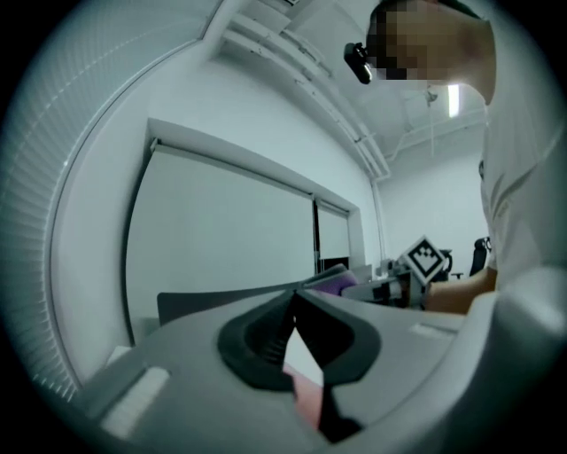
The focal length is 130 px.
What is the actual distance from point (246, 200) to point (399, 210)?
3117 mm

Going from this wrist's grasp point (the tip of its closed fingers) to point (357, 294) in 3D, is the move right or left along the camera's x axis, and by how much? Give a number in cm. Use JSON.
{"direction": "right", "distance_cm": 11.4}

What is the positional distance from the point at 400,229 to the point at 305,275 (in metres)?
2.599

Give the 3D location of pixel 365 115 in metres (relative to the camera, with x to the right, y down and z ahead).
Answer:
(1.416, -2.003, 1.828)

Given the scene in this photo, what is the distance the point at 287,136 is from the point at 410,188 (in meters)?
2.929

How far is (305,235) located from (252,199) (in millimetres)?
567

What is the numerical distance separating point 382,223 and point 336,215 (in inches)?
60.53

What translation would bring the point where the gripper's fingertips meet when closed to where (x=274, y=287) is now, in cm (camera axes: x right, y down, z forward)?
(-7.9, 27.4, 54.6)

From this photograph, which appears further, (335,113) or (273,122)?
(335,113)

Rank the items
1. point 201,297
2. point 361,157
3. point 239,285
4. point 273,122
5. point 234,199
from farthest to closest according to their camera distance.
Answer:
point 361,157 > point 273,122 > point 234,199 > point 239,285 > point 201,297

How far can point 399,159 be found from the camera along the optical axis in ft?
8.038

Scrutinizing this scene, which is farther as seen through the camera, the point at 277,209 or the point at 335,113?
the point at 335,113

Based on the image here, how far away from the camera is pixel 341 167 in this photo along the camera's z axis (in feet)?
5.557

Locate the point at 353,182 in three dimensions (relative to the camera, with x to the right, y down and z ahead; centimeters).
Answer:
(102.3, -66.6, 189.7)

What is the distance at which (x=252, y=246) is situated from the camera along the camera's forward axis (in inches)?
33.66

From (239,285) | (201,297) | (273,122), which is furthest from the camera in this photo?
(273,122)

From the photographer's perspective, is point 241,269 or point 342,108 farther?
point 342,108

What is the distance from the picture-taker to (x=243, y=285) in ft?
2.491

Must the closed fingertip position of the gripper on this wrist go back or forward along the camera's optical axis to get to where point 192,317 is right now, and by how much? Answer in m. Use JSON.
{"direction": "back", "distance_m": 0.050}

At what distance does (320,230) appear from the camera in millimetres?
1435

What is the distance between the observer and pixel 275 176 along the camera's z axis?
107.1cm

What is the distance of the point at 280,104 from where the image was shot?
1122 mm

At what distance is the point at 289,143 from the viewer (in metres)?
1.056

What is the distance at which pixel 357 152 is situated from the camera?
7.209ft

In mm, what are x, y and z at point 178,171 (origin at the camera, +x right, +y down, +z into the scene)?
(-640, -314, 623)

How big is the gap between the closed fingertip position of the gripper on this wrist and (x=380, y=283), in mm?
171

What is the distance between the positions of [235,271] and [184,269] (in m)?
0.285
